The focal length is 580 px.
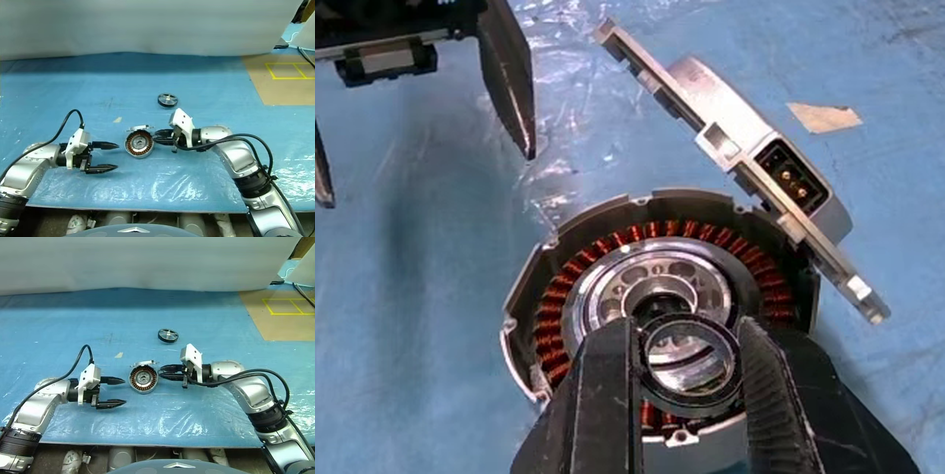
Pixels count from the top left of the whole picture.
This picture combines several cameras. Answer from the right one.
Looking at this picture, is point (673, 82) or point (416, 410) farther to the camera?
point (416, 410)

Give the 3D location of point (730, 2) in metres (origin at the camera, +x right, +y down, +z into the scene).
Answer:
(0.062, -0.144, 0.368)

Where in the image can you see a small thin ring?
(684, 356)

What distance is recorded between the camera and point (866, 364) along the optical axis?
177mm

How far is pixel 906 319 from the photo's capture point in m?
0.187

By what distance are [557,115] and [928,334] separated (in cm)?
20.1

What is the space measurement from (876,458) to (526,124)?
14.8 centimetres

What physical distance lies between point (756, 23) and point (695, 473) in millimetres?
275

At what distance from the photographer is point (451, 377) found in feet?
0.636

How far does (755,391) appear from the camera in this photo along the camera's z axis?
0.089 meters

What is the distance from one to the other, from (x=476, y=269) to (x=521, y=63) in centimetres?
8.2

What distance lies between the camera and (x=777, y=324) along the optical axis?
0.530ft

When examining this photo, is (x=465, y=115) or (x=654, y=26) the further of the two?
(x=654, y=26)

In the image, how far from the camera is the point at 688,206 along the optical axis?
0.617ft

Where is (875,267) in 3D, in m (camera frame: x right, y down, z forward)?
(0.086, 0.011, 0.204)

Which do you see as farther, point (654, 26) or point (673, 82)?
point (654, 26)

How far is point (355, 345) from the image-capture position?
0.211m

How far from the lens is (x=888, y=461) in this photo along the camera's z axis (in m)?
0.065
